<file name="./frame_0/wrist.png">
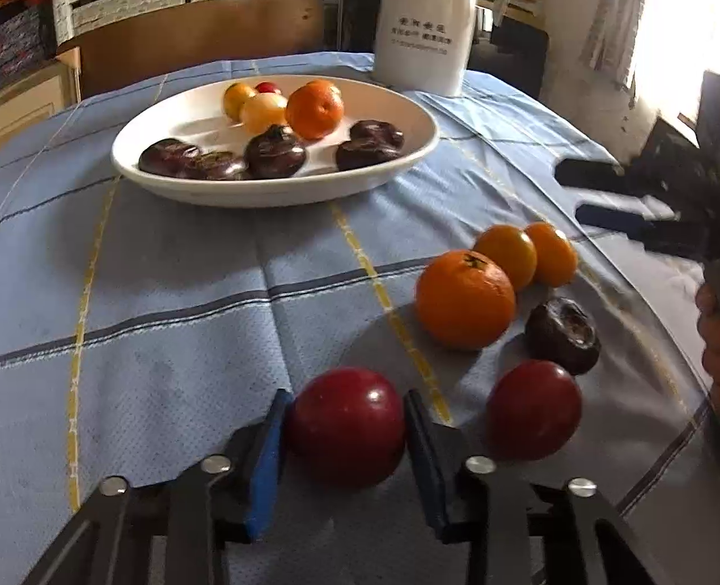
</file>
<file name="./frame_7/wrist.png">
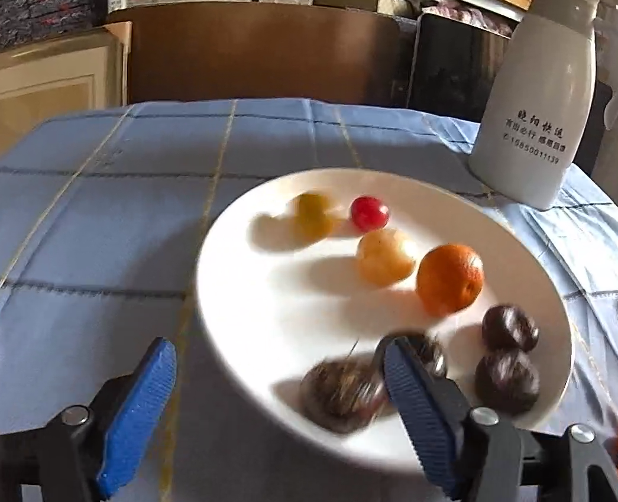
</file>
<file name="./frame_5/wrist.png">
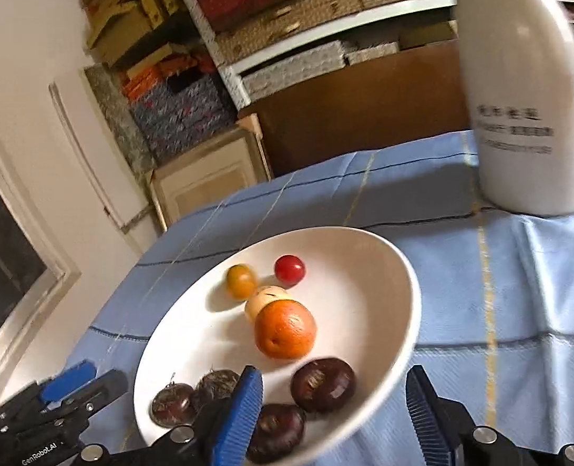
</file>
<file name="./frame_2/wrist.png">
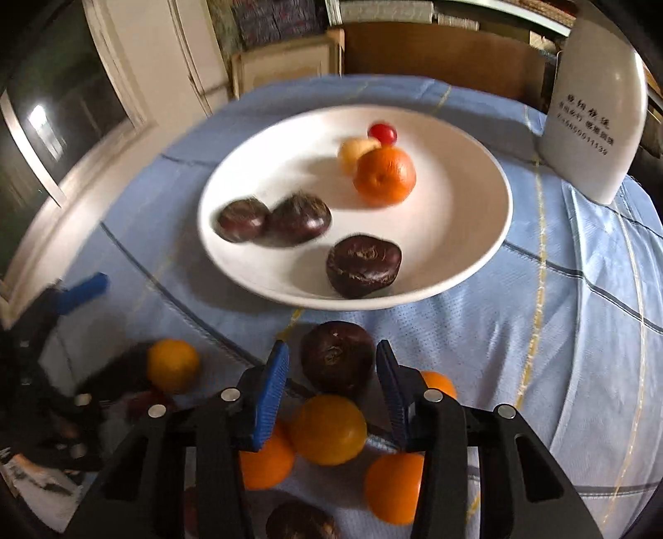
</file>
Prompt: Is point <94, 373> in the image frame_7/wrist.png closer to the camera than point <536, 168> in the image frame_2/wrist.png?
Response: Yes.

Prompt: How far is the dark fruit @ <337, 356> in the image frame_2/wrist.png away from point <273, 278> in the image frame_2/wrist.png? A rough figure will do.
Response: 3 inches.

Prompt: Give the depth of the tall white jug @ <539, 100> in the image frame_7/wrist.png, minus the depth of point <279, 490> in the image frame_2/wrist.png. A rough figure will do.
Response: 9 inches.

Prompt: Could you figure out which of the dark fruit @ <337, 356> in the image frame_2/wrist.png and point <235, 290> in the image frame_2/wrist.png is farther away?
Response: Point <235, 290> in the image frame_2/wrist.png.

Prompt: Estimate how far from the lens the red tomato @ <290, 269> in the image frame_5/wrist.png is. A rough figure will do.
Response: 12 inches.

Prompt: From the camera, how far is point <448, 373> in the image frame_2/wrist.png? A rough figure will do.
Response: 5 inches.

